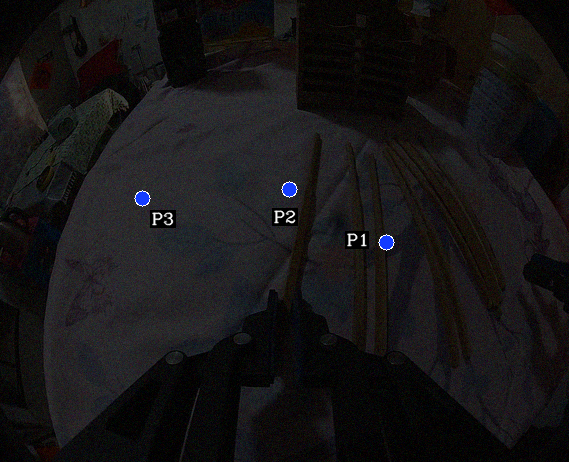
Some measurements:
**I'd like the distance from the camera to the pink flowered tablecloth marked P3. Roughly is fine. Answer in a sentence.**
The estimated depth of the pink flowered tablecloth marked P3 from the camera is 163 mm.

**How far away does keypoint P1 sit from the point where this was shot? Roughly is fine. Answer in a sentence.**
The photo places keypoint P1 at a depth of 150 mm.

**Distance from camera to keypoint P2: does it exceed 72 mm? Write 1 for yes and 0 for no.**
1

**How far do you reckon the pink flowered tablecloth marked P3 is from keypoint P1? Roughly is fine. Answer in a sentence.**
Taking depth into account, the pink flowered tablecloth marked P3 and keypoint P1 are 207 mm apart.

